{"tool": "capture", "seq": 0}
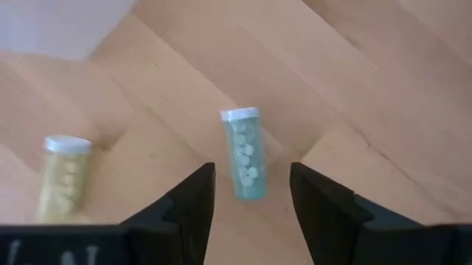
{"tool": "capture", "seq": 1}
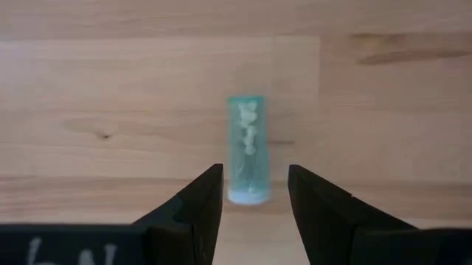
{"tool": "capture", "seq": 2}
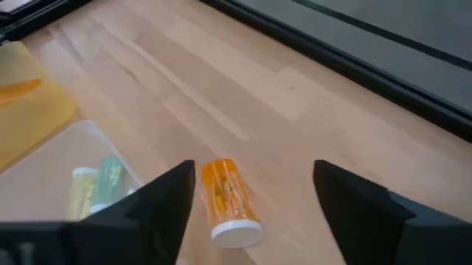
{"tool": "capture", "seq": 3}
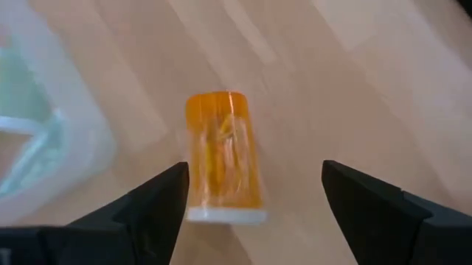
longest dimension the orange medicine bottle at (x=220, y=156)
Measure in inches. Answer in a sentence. I'd put the orange medicine bottle at (x=220, y=156) at 2.8 inches.
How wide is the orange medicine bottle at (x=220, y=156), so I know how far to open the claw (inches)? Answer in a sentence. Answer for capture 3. That'd be about 1.5 inches.
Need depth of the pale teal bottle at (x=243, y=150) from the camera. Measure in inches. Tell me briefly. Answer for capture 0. Roughly 6.8 inches.
